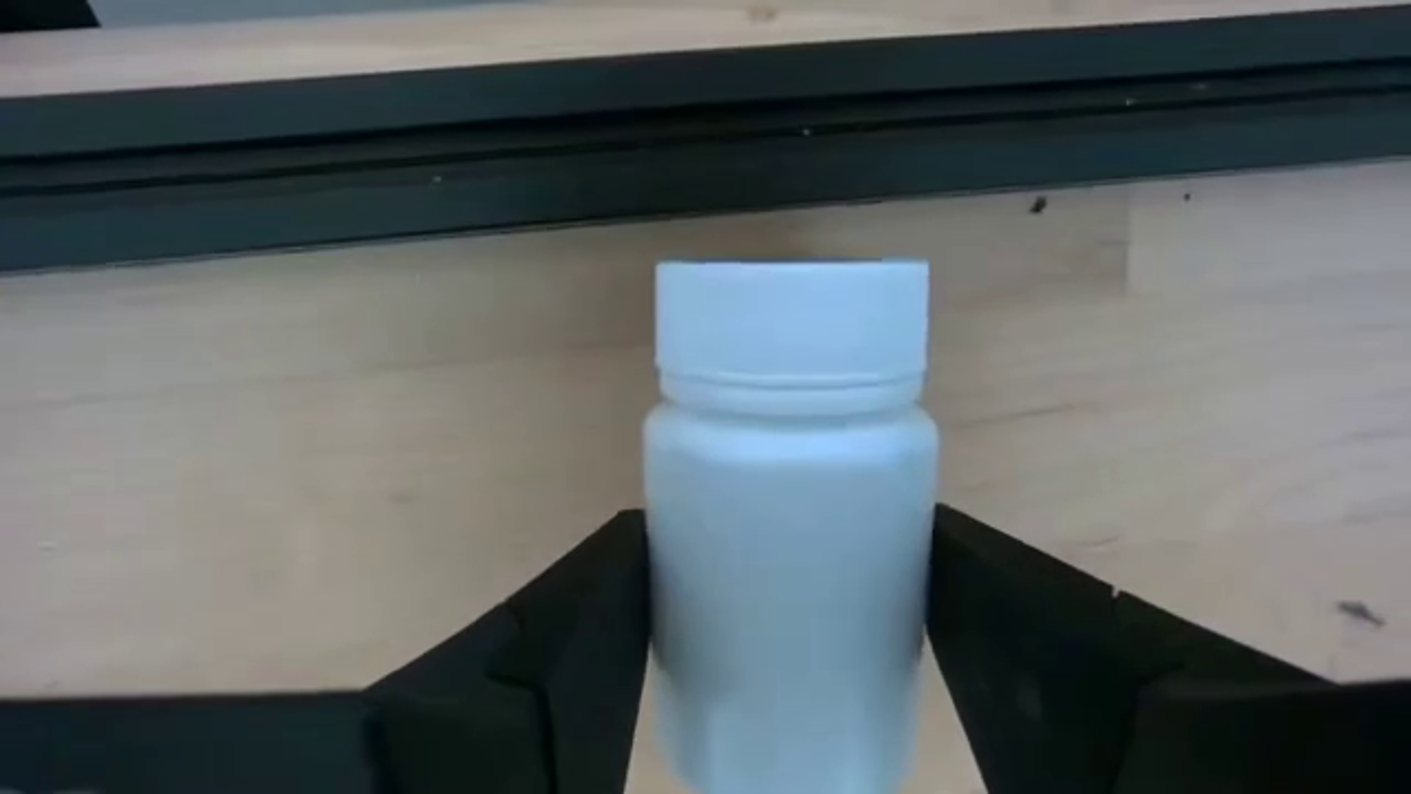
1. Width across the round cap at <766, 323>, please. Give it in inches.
0.5in
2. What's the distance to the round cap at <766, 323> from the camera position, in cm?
8.0cm
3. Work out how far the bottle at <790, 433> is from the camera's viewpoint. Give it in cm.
8.1cm
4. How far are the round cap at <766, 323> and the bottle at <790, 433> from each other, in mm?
13mm
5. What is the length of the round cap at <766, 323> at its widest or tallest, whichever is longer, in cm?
3.2cm
